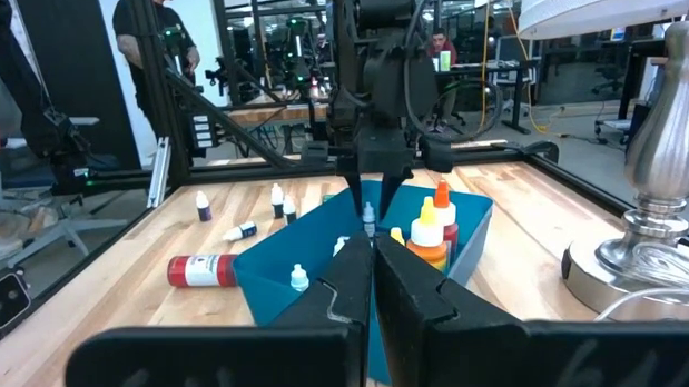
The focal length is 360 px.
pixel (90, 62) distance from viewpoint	3014 mm
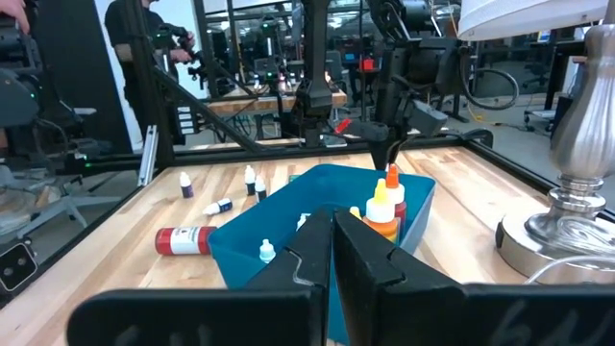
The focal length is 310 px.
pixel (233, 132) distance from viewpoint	747 mm
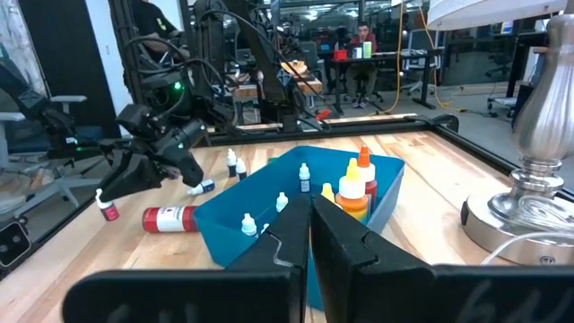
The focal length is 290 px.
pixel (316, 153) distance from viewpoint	497 mm
